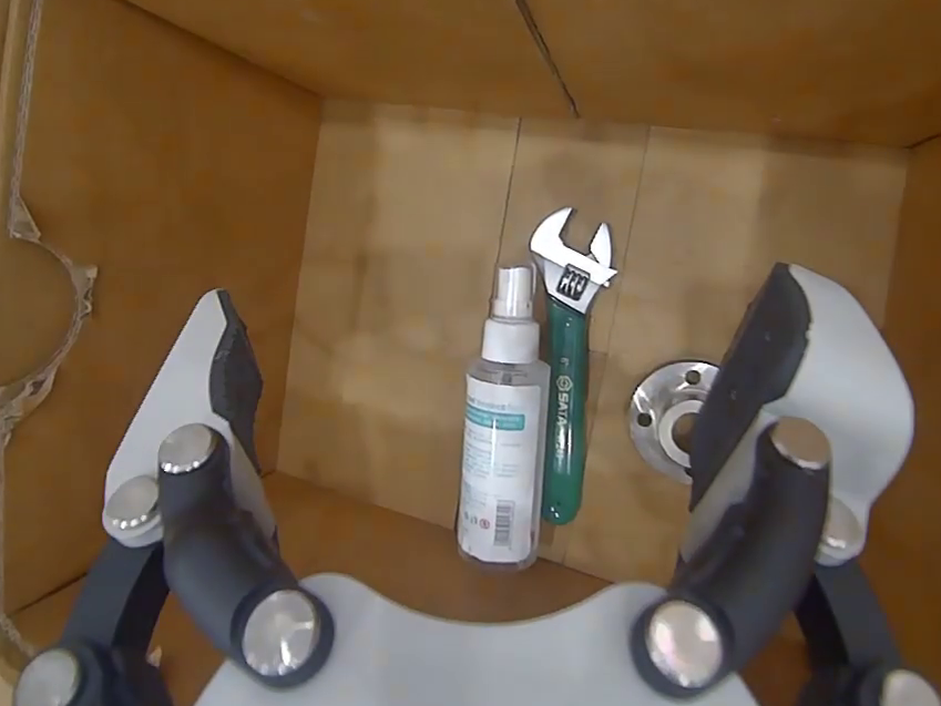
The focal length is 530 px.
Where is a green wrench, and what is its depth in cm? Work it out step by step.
Position in the image: (562, 395)
Opposite edges: (569, 207), (583, 488)
Apparent size = √((583 − 569)² + (488 − 207)²) = 281 px
True size ≈ 13.7 cm
Depth = focal length × true size / apparent size = 530 × 13.7 / 281 = 25.8 cm
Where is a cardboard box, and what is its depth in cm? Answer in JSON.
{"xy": [136, 205], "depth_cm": 20.2}
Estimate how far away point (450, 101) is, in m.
0.256
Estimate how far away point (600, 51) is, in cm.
16.9
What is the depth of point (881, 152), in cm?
21.5
